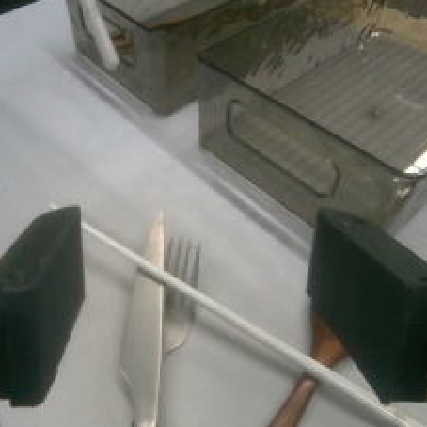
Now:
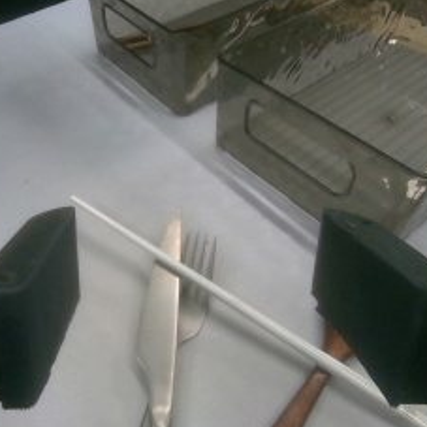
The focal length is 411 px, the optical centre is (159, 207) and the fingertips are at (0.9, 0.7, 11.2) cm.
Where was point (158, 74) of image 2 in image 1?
[138, 73]
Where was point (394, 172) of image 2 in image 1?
[377, 171]
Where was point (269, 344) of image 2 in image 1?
[256, 352]
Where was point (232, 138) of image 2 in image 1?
[214, 138]
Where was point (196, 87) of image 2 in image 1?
[177, 86]
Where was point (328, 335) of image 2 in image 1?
[315, 340]
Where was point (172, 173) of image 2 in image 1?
[154, 176]
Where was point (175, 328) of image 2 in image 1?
[160, 338]
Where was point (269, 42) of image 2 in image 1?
[250, 38]
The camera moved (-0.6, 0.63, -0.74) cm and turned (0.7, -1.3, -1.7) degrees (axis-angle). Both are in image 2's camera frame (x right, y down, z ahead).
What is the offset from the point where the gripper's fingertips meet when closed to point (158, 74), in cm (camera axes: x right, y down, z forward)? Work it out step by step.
In image 1: (138, 73)
Lens distortion: small
With the camera's turn undone = (138, 73) rotated by (-0.7, 1.3, 1.7) degrees = (151, 78)
Disparity in x = 151 − 158 = -7 px, too small to triangulate
Depth ≈ 34.5 cm
Right of the camera = (x − centre x) × depth / focal length = (158 − 159) × 34.5 / 411 = -0.1 cm
Down from the camera = (y − centre y) × depth / focal length = (74 − 207) × 34.5 / 411 = -11.2 cm
Offset = (right, down, depth) − fingertips = (-0.1, -11.2, 34.5) − (0.9, 0.7, 11.2) = (-1.0, -11.9, 23.3) cm
Between the fingers? no
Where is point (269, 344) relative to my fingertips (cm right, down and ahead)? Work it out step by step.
In image 1: (256, 352)
Lens distortion: small
With the camera's turn undone = (256, 352) rotated by (-0.7, 1.3, 1.7) degrees = (262, 361)
Disparity in y = 361 − 344 = 17 px
Pixels from centre = 361 − 207 = 154 px
Depth = (focal length × move down − pixels from centre × move ahead) / disparity = (411 × 0.63 − 154 × (-0.74)) / 17 = (258.93 − (-113.96)) / 17 = 372.89 / 17 = 21.9 cm
Right of the camera = (x − centre x) × depth / focal length = (269 − 159) × 21.9 / 411 = 5.9 cm
Down from the camera = (y − centre y) × depth / focal length = (344 − 207) × 21.9 / 411 = 7.3 cm
Offset = (right, down, depth) − fingertips = (5.9, 7.3, 21.9) − (0.9, 0.7, 11.2) = (5.0, 6.6, 10.7) cm
Between the fingers? no
